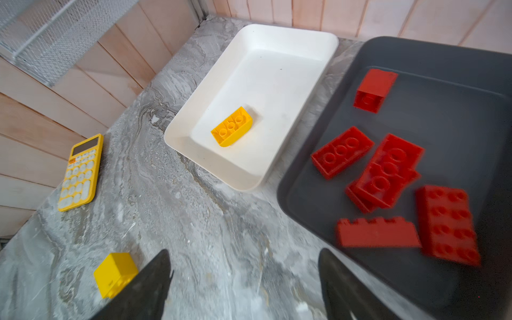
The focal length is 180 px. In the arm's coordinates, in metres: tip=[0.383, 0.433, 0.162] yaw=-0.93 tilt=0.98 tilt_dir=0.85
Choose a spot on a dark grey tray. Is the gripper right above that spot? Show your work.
Dark grey tray: pixel (415, 55)
Spot straight below the gripper: (275, 256)
Offset right in the image: about 0.210 m
Offset up in the image: about 0.224 m
Image right, in the arm's axes = (cos(yaw), sin(yaw)) = (cos(-0.93), sin(-0.93)) = (0.598, -0.802)
Image up, in the arm's axes = (-sin(yaw), cos(yaw)) = (0.802, 0.598)
Move = offset right * image right + offset up * image up = 0.210 * (0.598, -0.802) + 0.224 * (0.802, 0.598) = (0.305, -0.034) m
New position = tip + move = (0.383, 0.433) + (0.305, -0.034) = (0.688, 0.399) m
Length of the move = sqrt(0.305^2 + (-0.034)^2) = 0.307 m
Lined up (within 0.02 m)? 0.307 >= 0.02, so no
